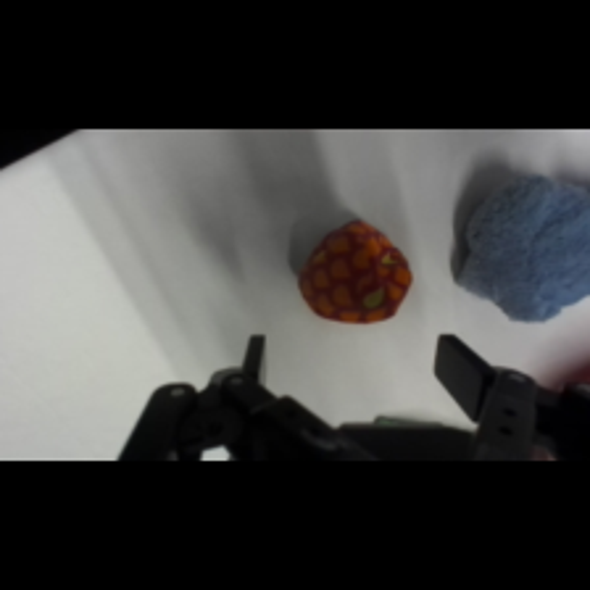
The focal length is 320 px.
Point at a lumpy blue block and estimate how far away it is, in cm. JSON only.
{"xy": [530, 243], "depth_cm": 17.4}
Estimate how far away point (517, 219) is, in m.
0.17
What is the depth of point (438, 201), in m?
0.21
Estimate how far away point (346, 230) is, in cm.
17.7
